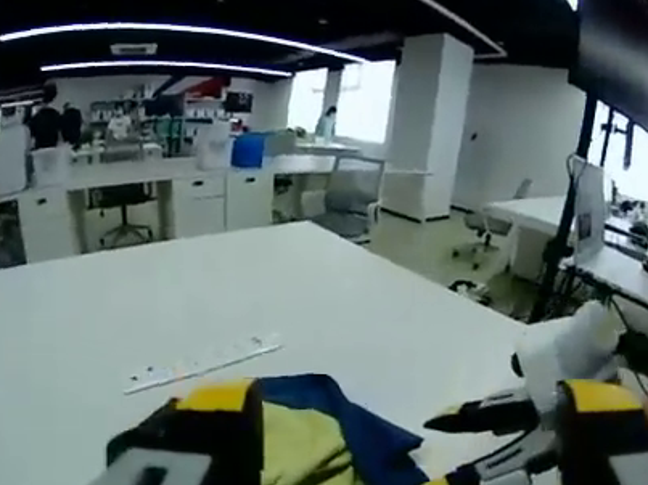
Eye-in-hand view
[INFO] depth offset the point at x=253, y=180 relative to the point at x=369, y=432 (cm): 221
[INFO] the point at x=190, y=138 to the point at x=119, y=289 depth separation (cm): 474
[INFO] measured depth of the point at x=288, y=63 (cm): 606
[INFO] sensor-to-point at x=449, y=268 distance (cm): 296
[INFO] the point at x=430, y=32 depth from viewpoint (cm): 400
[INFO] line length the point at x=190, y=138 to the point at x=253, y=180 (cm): 364
